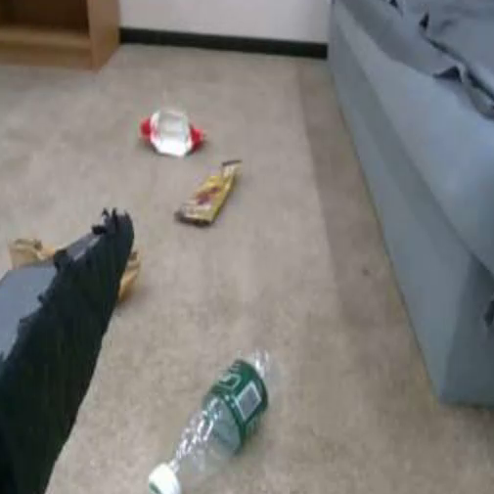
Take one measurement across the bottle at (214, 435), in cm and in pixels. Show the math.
Physical size ≈ 6.3 cm
Edges: (191, 419), (237, 451)
Size in the image = sqrt((237 - 191)^2 + (451 - 419)^2) = 56 px
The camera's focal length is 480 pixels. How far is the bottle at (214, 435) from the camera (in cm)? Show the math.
Depth = focal length * physical size / size in the image = 480 * 6.3 / 56 = 54.0 cm
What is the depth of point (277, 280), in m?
0.82
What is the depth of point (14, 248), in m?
0.71
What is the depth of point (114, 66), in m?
1.63
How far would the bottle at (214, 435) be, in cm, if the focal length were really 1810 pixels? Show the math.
Depth = focal length * physical size / size in the image = 1810 * 6.3 / 56 = 203.6 cm
